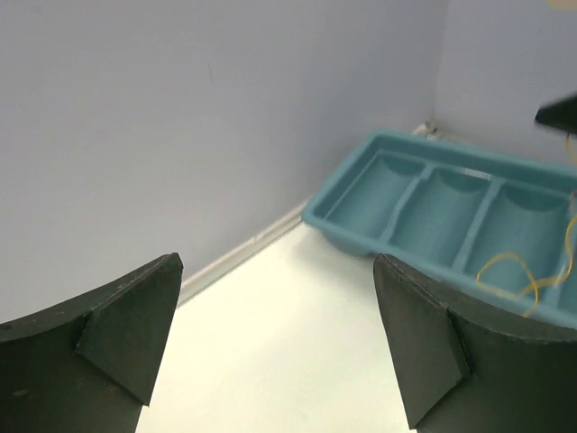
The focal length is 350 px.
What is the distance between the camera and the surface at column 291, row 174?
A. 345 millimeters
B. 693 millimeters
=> B
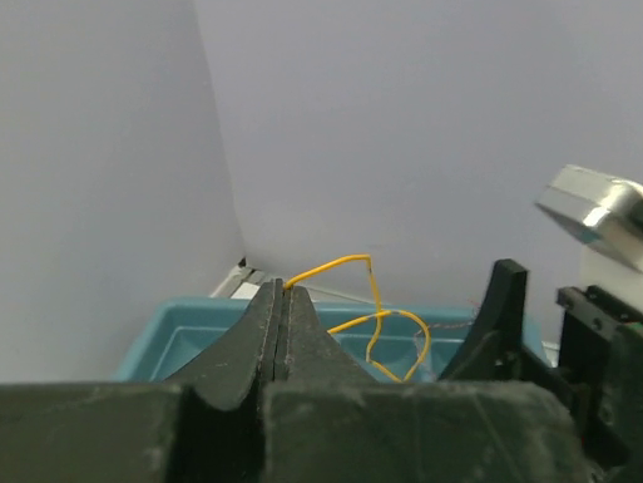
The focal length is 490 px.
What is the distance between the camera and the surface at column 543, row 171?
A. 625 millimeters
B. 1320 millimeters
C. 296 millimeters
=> A
